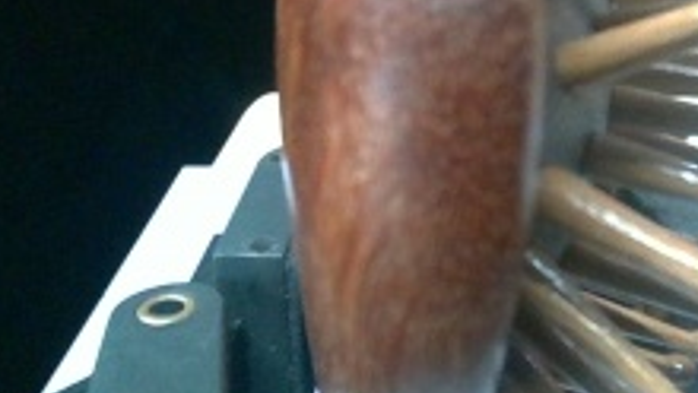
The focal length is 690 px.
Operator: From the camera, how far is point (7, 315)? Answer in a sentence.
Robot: The distance from the camera to point (7, 315) is 121.7 centimeters.
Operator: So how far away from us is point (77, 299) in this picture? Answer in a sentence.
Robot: The distance between the lens and point (77, 299) is 130.2 centimeters.
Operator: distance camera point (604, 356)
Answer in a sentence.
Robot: Point (604, 356) sits 6.2 centimeters from the camera.
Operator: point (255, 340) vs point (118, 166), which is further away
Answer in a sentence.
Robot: For point (255, 340) versus point (118, 166), the deeper object is point (118, 166).
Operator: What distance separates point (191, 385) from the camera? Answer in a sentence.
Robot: From the lens, point (191, 385) is about 6.4 centimeters away.
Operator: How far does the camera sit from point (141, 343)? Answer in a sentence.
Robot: Looking through the camera, point (141, 343) is about 6.9 centimeters away.
